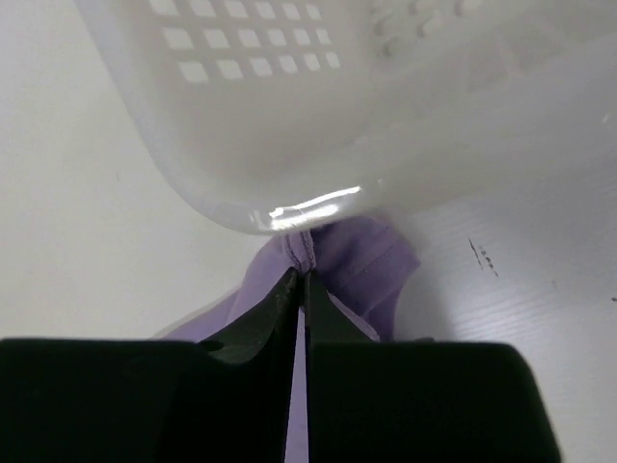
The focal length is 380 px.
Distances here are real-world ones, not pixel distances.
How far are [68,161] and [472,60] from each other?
0.299 m

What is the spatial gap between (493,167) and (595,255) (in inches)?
2.18

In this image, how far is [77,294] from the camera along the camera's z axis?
0.352 metres

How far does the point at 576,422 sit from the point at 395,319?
97 mm

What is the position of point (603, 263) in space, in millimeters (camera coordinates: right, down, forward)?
(120, 15, 156)

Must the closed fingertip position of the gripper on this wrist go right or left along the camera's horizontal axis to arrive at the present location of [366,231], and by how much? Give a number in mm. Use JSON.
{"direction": "right", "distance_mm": 31}

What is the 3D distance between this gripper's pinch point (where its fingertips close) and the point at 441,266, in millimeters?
78

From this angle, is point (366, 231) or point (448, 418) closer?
point (448, 418)

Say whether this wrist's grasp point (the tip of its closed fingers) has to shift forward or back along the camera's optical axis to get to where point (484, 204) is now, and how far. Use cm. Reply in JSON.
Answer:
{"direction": "forward", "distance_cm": 2.1}

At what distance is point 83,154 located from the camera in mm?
287

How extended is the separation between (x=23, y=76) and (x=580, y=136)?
37.1 cm

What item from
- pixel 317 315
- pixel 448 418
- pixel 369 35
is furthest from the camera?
pixel 369 35

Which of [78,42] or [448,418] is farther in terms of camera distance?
[78,42]

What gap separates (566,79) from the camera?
142 mm

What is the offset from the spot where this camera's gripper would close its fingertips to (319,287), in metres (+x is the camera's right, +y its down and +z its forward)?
(0.007, 0.000, -0.028)

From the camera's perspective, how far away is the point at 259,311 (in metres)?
0.100

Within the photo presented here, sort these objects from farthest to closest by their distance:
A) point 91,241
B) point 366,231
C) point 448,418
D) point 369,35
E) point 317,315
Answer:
point 91,241 > point 366,231 > point 369,35 > point 317,315 > point 448,418

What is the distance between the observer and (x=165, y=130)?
10.6cm

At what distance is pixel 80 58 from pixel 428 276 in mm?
269

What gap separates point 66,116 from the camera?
28.2 cm

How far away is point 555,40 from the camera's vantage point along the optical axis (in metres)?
0.138

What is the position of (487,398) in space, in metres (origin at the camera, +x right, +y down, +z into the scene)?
(0.014, 0.014, 0.031)

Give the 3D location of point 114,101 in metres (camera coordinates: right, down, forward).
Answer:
(-0.138, -0.086, 0.255)

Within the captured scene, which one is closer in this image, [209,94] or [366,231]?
[209,94]

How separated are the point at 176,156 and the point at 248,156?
0.066 feet

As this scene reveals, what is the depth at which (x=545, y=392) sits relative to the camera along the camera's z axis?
0.602 ft

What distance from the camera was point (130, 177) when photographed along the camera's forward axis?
0.886 feet
